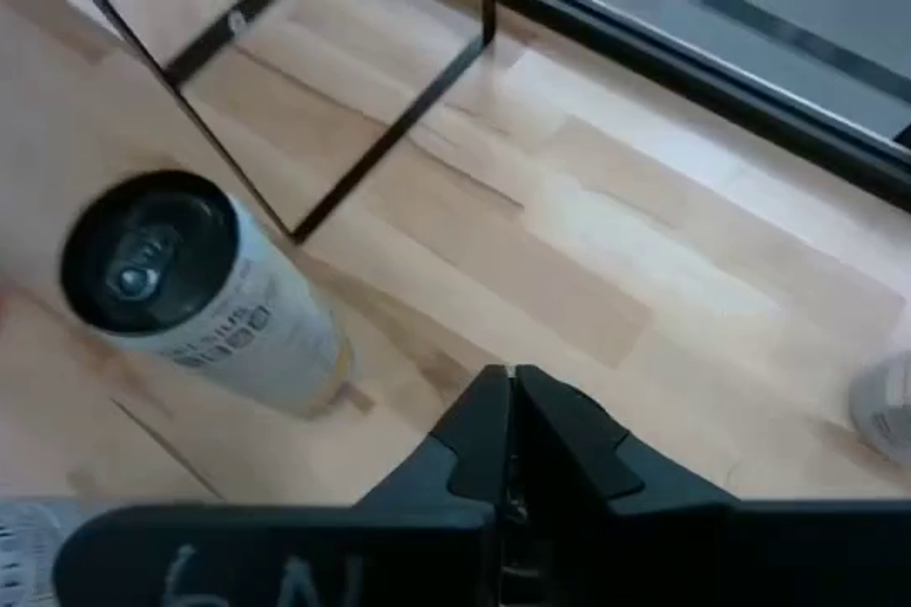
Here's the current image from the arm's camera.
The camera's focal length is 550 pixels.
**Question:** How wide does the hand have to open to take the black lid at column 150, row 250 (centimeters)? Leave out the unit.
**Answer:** 5.3

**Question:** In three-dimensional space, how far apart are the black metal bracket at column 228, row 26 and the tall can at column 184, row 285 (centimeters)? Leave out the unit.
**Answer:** 11.2

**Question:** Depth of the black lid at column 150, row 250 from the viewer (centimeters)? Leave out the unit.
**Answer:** 16.2

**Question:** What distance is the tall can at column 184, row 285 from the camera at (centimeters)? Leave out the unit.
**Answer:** 15.7

